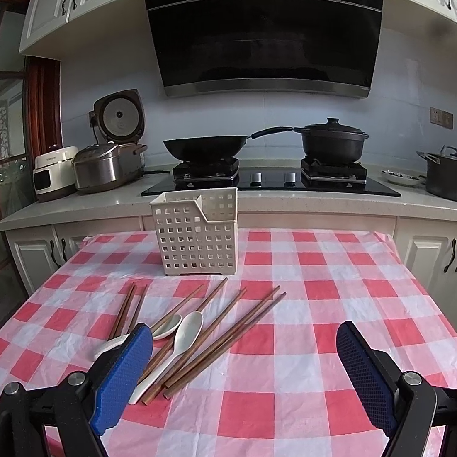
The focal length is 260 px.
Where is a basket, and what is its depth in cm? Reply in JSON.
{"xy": [195, 223], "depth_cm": 43.4}
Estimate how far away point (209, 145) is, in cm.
77.4
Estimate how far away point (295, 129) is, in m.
0.796
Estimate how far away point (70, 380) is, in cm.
6.5
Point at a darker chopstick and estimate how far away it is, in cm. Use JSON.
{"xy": [191, 375], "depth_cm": 27.6}
